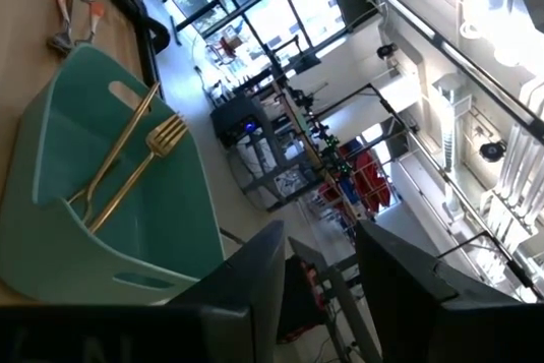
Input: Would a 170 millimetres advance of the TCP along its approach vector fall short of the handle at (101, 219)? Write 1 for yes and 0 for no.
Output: 0
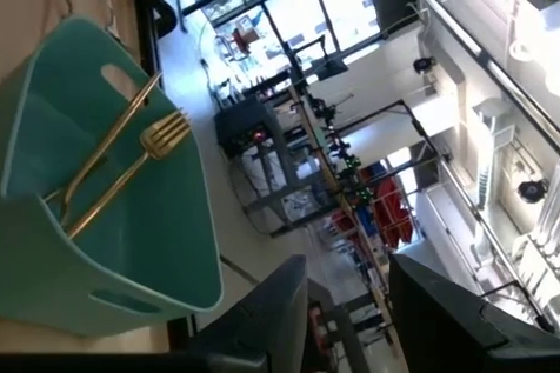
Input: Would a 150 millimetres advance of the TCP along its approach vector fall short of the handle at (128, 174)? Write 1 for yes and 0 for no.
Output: 1
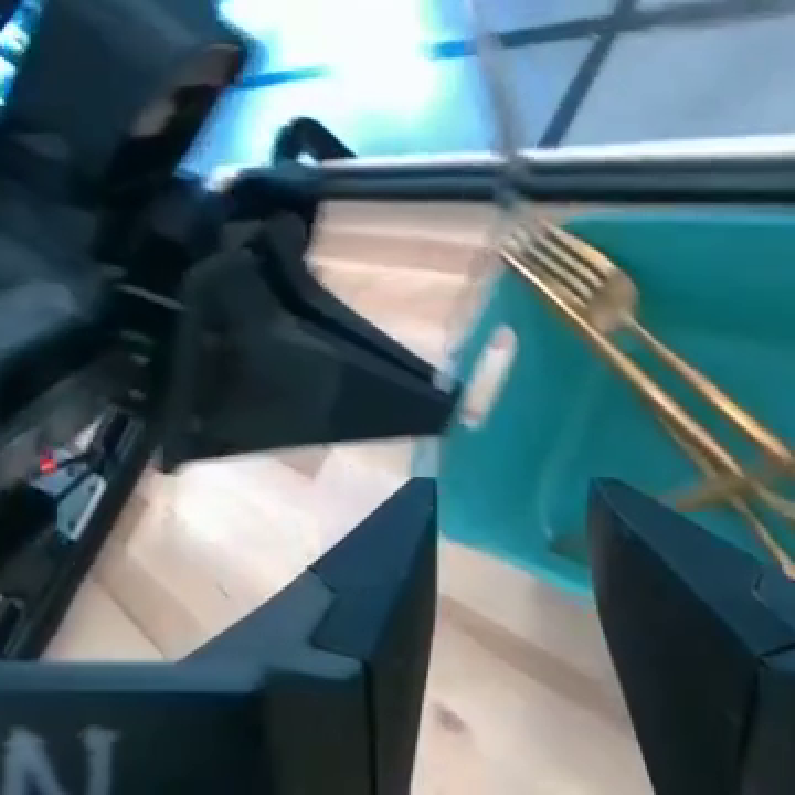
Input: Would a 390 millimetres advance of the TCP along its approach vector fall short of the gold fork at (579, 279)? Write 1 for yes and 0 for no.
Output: 0
